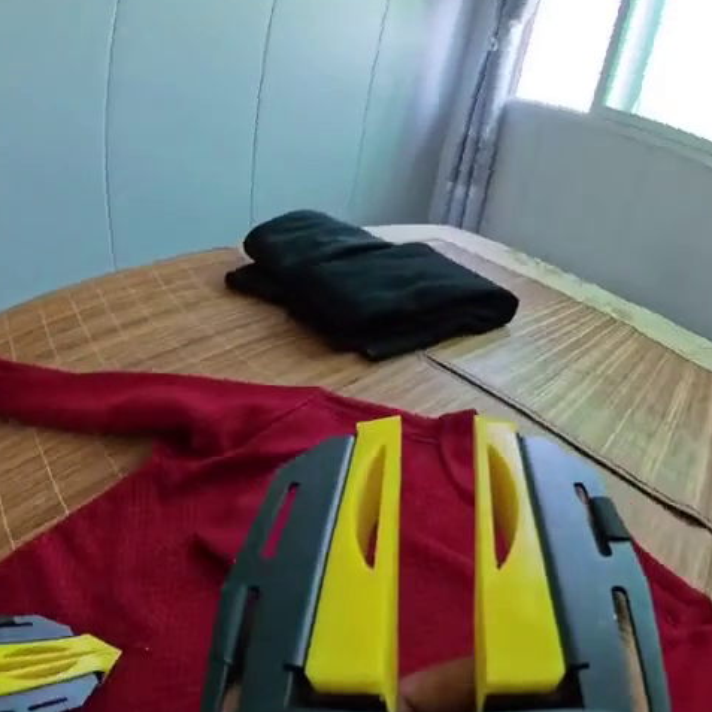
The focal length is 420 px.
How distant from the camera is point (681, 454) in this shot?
0.543 m

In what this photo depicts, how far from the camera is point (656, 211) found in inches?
63.85

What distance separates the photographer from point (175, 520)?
0.397m

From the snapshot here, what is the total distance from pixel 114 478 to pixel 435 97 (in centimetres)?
238.6

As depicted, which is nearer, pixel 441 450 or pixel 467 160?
pixel 441 450

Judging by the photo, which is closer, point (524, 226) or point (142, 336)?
point (142, 336)

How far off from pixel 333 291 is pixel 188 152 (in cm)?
113.1

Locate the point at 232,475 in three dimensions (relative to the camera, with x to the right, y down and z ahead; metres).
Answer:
(-0.144, 0.129, 0.453)

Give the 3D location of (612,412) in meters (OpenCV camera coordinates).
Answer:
(0.453, 0.086, 0.638)

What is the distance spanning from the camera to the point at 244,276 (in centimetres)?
93.0

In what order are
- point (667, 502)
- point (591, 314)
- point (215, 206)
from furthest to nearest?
point (215, 206) → point (591, 314) → point (667, 502)

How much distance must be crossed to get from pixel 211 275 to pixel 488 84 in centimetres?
202.0

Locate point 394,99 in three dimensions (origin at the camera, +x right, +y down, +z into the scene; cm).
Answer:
(13.9, -132.1, 196.4)

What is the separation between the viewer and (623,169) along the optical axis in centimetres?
170.1

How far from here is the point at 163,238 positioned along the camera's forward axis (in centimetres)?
155.4

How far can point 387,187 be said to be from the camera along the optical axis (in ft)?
7.286

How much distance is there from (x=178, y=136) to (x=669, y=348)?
176.7cm

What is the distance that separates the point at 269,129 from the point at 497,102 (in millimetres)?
1284

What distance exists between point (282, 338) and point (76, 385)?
352 millimetres

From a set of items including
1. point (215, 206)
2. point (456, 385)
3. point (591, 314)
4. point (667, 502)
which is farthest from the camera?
point (215, 206)

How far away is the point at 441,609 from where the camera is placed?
1.035 ft

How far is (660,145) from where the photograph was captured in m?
1.540

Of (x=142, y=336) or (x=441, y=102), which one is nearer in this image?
(x=142, y=336)
